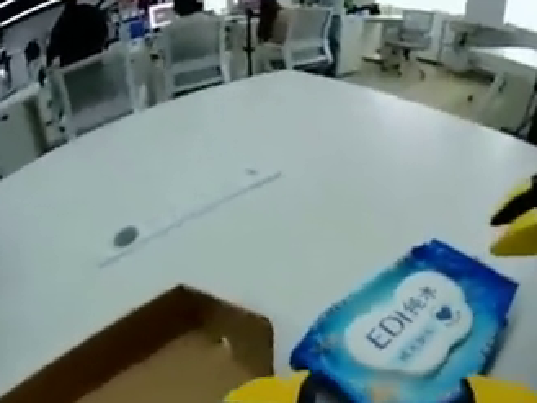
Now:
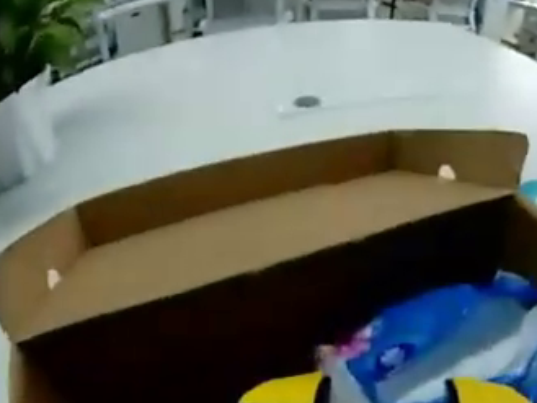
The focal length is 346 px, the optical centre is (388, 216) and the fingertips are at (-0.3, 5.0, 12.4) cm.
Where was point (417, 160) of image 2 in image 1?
[208, 320]
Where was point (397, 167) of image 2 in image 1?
[199, 321]
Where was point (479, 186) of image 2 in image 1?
[246, 371]
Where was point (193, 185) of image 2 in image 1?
[33, 394]
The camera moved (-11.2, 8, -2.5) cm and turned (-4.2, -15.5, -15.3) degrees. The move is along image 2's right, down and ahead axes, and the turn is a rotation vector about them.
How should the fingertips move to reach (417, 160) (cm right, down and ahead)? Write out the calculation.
In image 1: (208, 320)
Lens distortion: too large to triangulate
Estimated depth ~ 29.7 cm
Right of the camera = (x - centre x) * depth / focal length = (417 - 388) * 29.7 / 346 = 2.5 cm
Down from the camera = (y - centre y) * depth / focal length = (160 - 216) * 29.7 / 346 = -4.8 cm
From the fingertips = (right, down, depth) - fingertips = (2.5, -4.8, 29.7) - (-0.3, 5.0, 12.4) = (2.8, -9.8, 17.3) cm
Between the fingers? no
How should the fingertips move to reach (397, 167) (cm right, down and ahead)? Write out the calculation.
In image 1: (199, 321)
Lens distortion: too large to triangulate
Estimated depth ~ 32.3 cm
Right of the camera = (x - centre x) * depth / focal length = (397 - 388) * 32.3 / 346 = 0.8 cm
Down from the camera = (y - centre y) * depth / focal length = (167 - 216) * 32.3 / 346 = -4.6 cm
From the fingertips = (right, down, depth) - fingertips = (0.8, -4.6, 32.3) - (-0.3, 5.0, 12.4) = (1.1, -9.6, 19.9) cm
Between the fingers? no
